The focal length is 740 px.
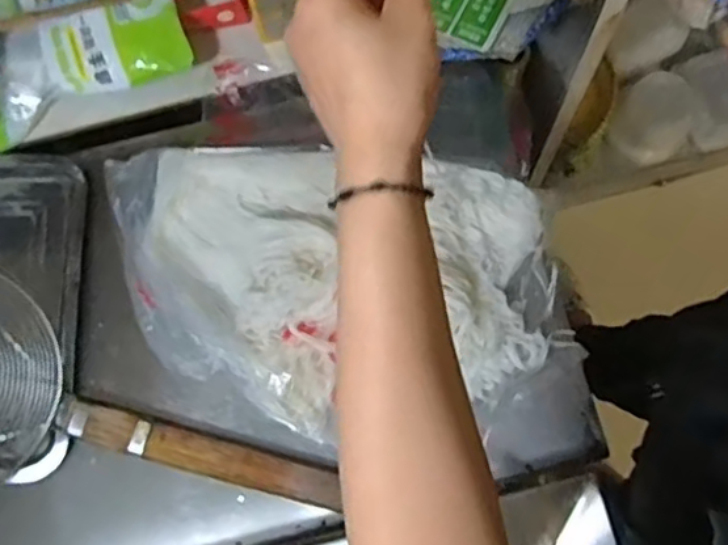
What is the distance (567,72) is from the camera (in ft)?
2.940

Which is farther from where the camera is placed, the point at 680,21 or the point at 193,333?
the point at 680,21

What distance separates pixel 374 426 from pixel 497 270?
0.391 m

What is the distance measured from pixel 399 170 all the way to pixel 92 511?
47.9cm

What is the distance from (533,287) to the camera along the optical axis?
0.657 metres

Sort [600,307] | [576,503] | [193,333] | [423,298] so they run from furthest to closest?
[600,307], [193,333], [576,503], [423,298]

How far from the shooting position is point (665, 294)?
4.486ft

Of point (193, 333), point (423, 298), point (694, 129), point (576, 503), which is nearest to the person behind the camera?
point (423, 298)

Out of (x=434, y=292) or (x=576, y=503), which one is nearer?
(x=434, y=292)

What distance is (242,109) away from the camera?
72.6 cm

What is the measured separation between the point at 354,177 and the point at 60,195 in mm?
489

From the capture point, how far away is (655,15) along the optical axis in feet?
4.098

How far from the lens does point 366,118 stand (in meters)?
0.323

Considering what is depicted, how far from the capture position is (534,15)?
2.353ft

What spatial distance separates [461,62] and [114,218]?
1.191ft

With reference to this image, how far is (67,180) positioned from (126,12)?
0.167 meters

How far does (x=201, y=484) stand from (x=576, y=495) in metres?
0.317

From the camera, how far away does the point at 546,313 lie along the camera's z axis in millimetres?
653

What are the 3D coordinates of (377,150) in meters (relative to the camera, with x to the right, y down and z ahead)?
(0.006, -0.053, 0.319)

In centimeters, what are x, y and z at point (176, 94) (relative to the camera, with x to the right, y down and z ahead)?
(-18.0, -17.1, 71.7)

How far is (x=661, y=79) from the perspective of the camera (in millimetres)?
1171

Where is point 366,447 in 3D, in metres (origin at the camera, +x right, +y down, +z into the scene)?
(0.001, 0.071, 0.303)
